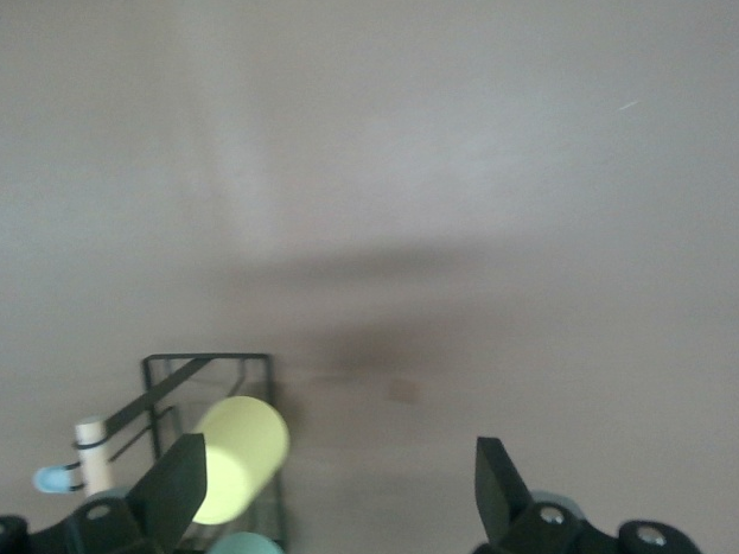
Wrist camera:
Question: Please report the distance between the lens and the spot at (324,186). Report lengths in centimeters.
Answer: Approximately 42.4 cm.

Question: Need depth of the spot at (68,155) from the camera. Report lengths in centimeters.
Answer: Approximately 44.5 cm.

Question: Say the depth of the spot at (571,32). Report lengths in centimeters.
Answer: Approximately 38.2 cm.

